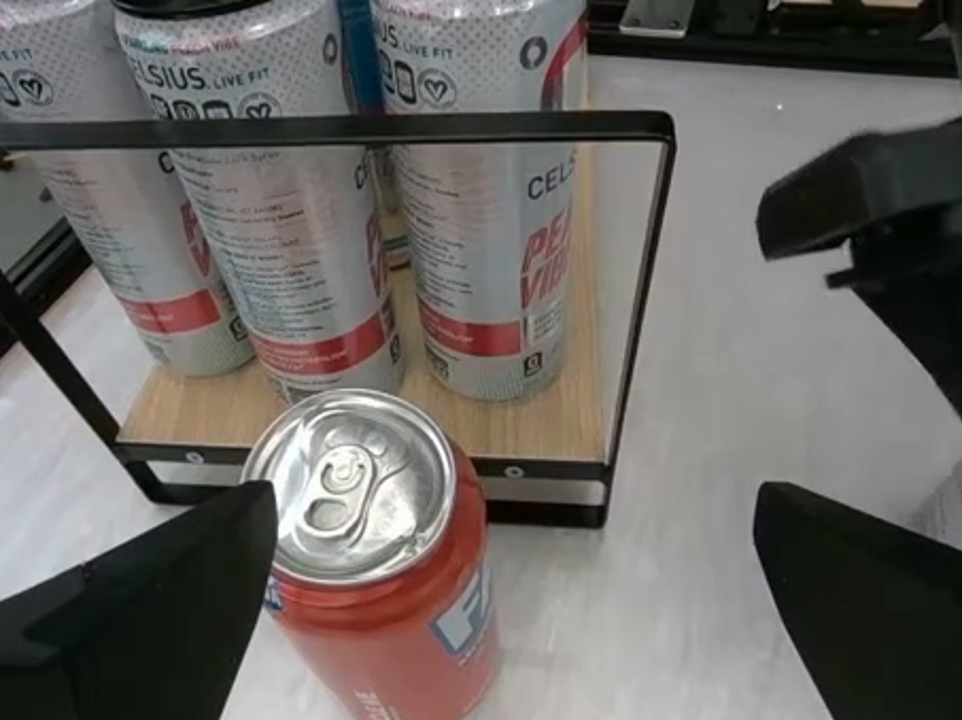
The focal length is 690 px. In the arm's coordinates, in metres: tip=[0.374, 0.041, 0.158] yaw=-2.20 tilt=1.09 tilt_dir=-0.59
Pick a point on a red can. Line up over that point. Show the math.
Red can: pixel (379, 587)
Spot straight below the gripper: below the picture
Offset right in the picture ~ -0.029 m
Offset up in the picture ~ 0.011 m
Picture right, in the arm's axes = (cos(yaw), sin(yaw)) = (cos(-2.20), sin(-2.20)) = (-0.589, -0.808)
Picture up, in the arm's axes = (-sin(yaw), cos(yaw)) = (0.808, -0.589)
Move = offset right * picture right + offset up * picture up = -0.029 * (-0.589, -0.808) + 0.011 * (0.808, -0.589) = (0.026, 0.017) m
New position = tip + move = (0.374, 0.041) + (0.026, 0.017) = (0.400, 0.058) m
Length of the move = sqrt(0.026**2 + 0.017**2) = 0.031 m
Lined up already (within 0.02 m)? 0.031 >= 0.02, so no
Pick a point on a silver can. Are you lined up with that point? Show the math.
Silver can: pixel (43, 49)
Spot straight below the gripper: below the picture
Offset right in the picture ~ -0.118 m
Offset up in the picture ~ 0.134 m
Picture right, in the arm's axes = (cos(yaw), sin(yaw)) = (cos(-2.20), sin(-2.20)) = (-0.589, -0.808)
Picture up, in the arm's axes = (-sin(yaw), cos(yaw)) = (0.808, -0.589)
Move = offset right * picture right + offset up * picture up = -0.118 * (-0.589, -0.808) + 0.134 * (0.808, -0.589) = (0.178, 0.016) m
New position = tip + move = (0.374, 0.041) + (0.178, 0.016) = (0.552, 0.057) m
Length of the move = sqrt(0.178**2 + 0.016**2) = 0.179 m
Lined up (within 0.02 m)? 0.179 >= 0.02, so no
